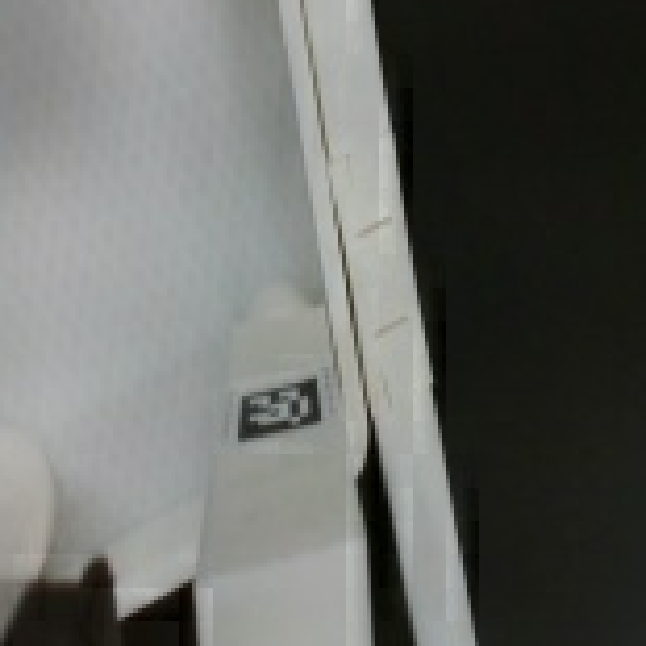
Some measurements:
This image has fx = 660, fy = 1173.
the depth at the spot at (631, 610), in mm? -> 275 mm
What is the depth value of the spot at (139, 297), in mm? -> 238 mm
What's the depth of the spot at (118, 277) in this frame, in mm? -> 237 mm
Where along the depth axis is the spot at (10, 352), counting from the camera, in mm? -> 238 mm
